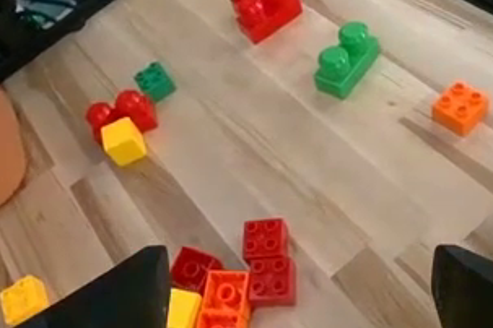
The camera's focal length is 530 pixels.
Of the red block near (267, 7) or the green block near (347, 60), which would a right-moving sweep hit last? The green block
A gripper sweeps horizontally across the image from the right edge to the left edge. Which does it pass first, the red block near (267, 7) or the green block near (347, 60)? The green block
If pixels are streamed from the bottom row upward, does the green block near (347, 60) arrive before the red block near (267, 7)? Yes
